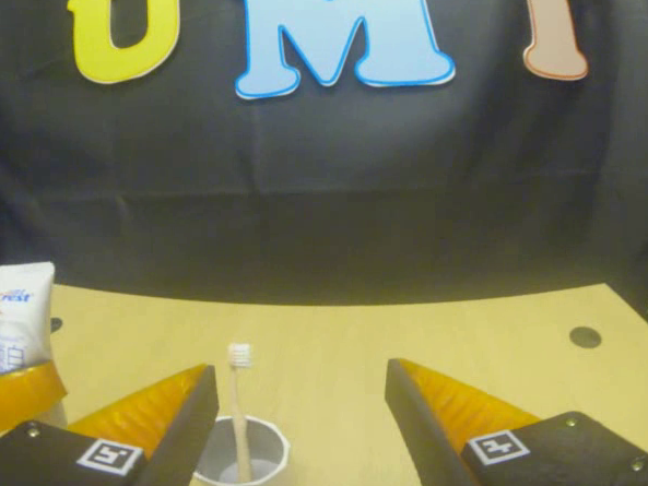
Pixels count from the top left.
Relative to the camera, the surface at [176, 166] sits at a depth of 62.9 centimeters.
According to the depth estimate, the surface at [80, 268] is 75.5 centimeters from the camera.
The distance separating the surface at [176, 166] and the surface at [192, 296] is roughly 32.7 centimeters.
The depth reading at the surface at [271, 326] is 52.3 centimeters.
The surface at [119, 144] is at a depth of 62.5 centimeters.
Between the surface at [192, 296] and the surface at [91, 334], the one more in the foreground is the surface at [91, 334].
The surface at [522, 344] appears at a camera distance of 43.1 centimeters.
